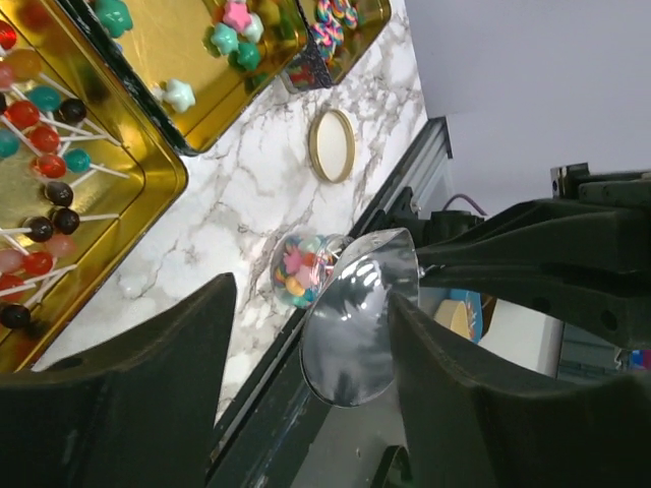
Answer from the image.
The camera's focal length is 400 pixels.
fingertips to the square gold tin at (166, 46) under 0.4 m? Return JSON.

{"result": true}

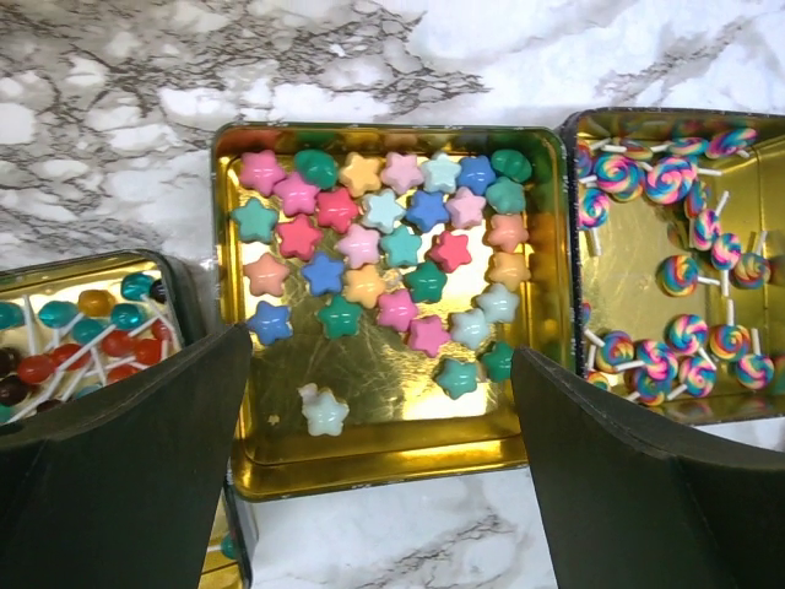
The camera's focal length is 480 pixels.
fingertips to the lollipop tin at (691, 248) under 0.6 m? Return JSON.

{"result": true}

